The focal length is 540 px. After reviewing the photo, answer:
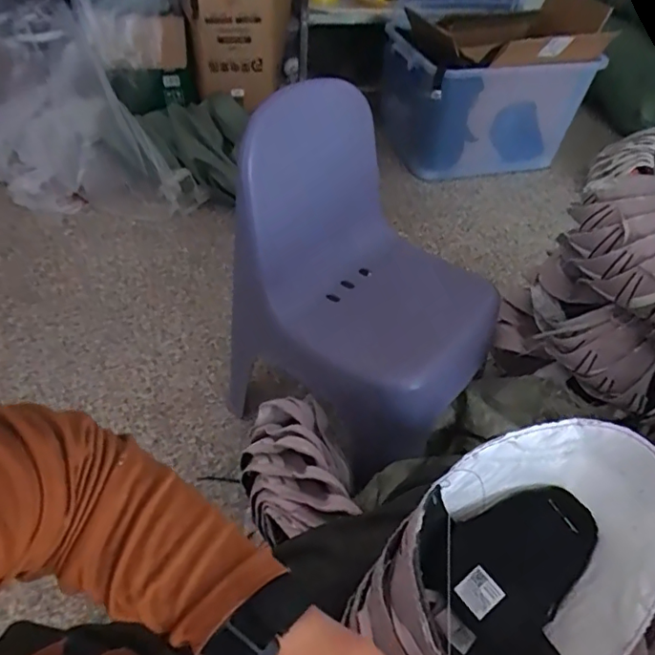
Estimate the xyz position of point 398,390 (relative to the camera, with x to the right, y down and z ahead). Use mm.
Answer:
(103, 92, 775)

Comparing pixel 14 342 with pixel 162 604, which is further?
pixel 14 342

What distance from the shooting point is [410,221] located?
1.48m

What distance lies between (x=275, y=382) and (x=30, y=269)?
0.68 m

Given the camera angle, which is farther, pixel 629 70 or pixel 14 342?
pixel 629 70

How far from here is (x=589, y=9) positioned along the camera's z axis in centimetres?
146.7

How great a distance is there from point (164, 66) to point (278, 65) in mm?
322

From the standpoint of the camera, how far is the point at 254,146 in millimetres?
704

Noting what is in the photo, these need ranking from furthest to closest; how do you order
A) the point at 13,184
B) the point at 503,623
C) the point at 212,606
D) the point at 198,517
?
the point at 13,184 → the point at 503,623 → the point at 198,517 → the point at 212,606

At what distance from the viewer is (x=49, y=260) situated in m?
1.34

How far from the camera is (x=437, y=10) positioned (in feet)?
5.08

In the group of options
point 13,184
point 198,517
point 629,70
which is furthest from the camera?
point 629,70

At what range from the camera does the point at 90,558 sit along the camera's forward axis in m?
0.28

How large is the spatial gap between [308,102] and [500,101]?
3.025 feet

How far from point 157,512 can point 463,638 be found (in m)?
0.26

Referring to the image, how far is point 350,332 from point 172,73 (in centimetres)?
104.6

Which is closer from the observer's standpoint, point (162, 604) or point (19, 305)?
point (162, 604)

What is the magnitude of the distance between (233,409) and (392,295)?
38.1 centimetres

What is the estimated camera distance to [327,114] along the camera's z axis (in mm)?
797

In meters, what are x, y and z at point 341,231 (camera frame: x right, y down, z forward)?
(0.023, -0.161, 0.902)

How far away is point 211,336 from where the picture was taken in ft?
3.87

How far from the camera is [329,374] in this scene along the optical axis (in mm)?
921

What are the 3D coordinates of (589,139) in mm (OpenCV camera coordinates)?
(810, -580, 1658)
